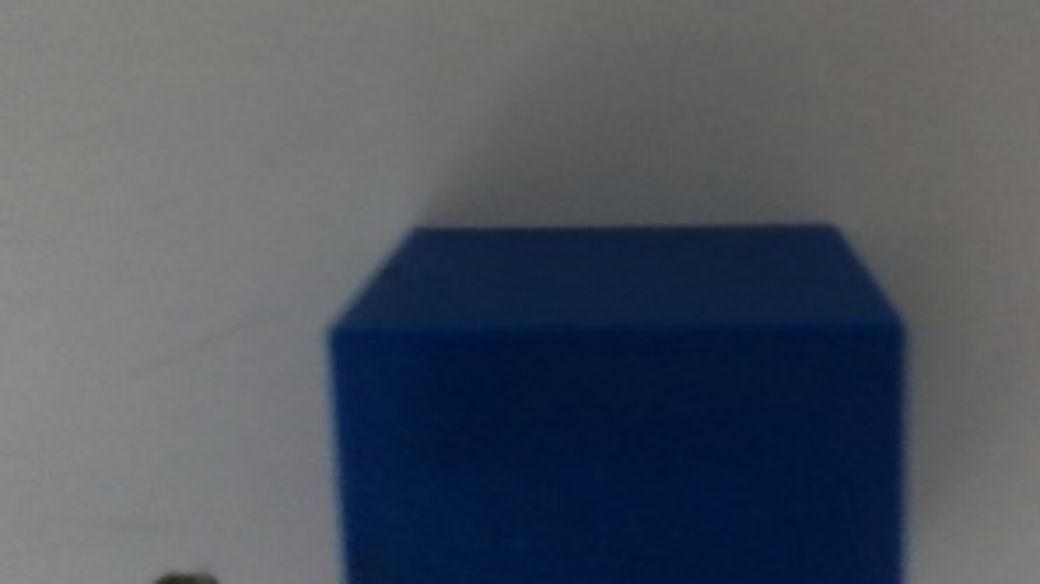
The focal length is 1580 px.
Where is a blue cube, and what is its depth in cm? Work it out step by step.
Location: (618, 389)
Edges: (344, 543), (901, 543)
Size in the image = 901 - 344 = 557 px
True size ≈ 5.0 cm
Depth = focal length · true size / size in the image = 1580 · 5.0 / 557 = 14.2 cm
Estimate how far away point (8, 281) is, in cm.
18.6
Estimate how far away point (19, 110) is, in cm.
18.3
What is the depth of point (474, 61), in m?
0.18
